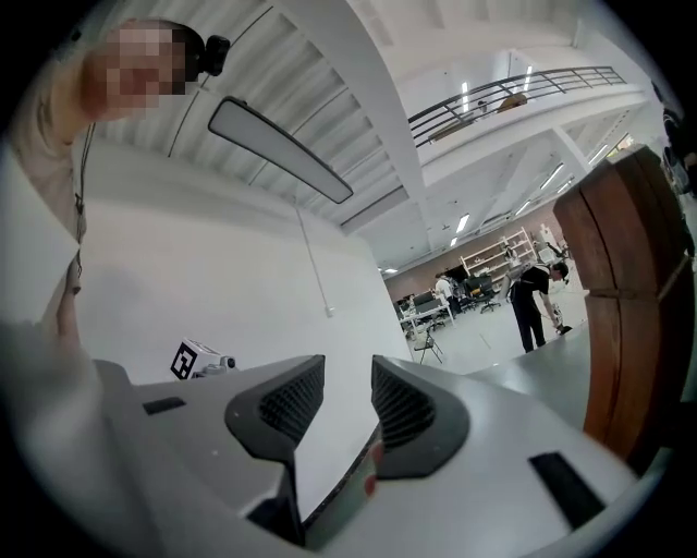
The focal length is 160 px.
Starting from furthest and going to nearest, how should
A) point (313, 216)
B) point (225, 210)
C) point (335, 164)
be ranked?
point (313, 216) → point (335, 164) → point (225, 210)

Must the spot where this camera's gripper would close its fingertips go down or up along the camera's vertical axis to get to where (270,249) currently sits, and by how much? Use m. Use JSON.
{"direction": "up", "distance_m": 0.252}

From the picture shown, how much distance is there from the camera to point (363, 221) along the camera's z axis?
94.83 inches

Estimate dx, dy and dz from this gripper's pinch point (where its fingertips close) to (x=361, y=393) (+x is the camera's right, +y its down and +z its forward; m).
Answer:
(0.103, 1.071, 1.241)

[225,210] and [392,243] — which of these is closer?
[225,210]

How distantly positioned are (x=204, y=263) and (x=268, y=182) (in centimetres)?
100.2

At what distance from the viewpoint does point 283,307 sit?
3.592 feet

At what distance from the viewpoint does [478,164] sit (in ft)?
5.176

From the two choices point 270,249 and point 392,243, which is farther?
point 392,243

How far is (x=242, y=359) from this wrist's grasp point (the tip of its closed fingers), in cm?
91.4

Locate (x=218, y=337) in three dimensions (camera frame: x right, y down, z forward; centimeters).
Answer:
(-65.9, 31.3, 66.0)

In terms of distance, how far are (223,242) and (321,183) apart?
813 mm

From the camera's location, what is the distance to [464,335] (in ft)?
11.500

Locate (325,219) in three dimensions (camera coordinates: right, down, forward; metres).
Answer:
(-0.356, -0.762, 2.203)

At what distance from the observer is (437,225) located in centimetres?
401.2

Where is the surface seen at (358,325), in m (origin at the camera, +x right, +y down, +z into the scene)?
(0.092, 0.580, 1.826)

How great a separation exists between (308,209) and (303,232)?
1.508ft

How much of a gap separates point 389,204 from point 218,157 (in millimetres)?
2041

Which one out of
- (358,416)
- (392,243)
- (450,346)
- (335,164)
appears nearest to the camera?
(358,416)

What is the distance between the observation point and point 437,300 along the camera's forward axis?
446.1cm

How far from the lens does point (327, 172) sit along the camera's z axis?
3.528 feet

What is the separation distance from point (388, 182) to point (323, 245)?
116.6 cm

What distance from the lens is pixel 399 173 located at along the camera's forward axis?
1683 mm

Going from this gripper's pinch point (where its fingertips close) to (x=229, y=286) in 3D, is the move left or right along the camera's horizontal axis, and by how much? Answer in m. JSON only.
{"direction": "left", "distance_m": 0.689}

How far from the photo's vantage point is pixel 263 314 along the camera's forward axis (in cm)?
93.7

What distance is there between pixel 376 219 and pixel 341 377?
6.824 feet

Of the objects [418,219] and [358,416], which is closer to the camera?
[358,416]
